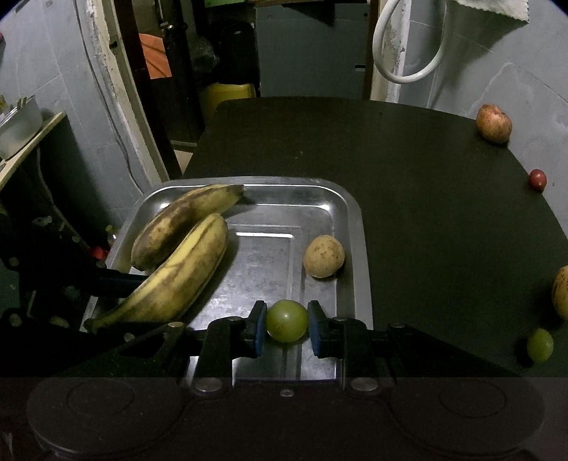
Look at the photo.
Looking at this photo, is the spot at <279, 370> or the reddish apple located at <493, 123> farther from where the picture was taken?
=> The reddish apple located at <493, 123>.
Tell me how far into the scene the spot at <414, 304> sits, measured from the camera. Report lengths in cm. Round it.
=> About 17 cm.
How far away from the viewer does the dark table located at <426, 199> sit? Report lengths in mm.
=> About 235 mm.
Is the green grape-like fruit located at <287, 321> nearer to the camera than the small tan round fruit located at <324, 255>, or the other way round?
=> The green grape-like fruit.
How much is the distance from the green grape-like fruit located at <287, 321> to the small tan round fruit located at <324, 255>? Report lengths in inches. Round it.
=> About 2 in.
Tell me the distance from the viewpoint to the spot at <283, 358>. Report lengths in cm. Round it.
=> About 16 cm.
